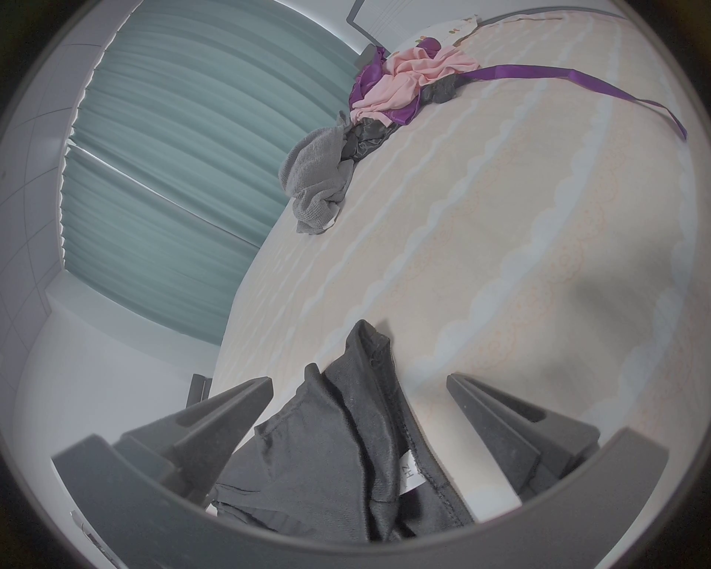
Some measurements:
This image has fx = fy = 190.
- larger camera distance the spot at <357, 256> or the spot at <403, 130>: the spot at <403, 130>
- distance camera to the spot at <377, 333>: 13.0 cm
- the spot at <335, 333> camera distance: 17.7 cm
- nearest pick (the spot at <393, 348>, the spot at <496, 347>): the spot at <496, 347>
